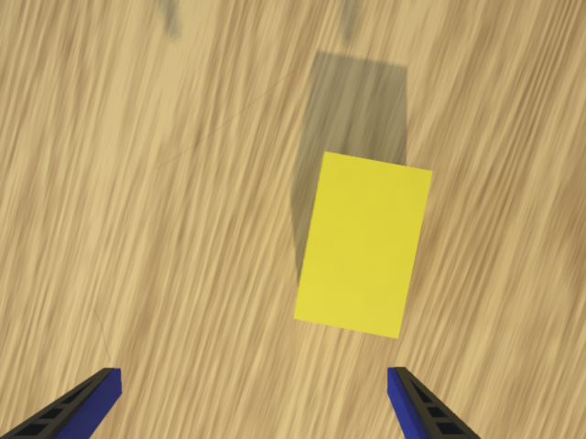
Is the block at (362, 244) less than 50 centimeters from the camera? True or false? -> true
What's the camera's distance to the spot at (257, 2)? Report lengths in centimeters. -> approximately 26.1 centimeters
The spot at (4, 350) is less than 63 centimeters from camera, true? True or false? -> true
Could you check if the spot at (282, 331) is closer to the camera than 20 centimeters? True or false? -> false
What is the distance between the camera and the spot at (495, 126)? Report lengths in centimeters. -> approximately 26.0 centimeters
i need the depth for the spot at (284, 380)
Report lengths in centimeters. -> approximately 27.5 centimeters
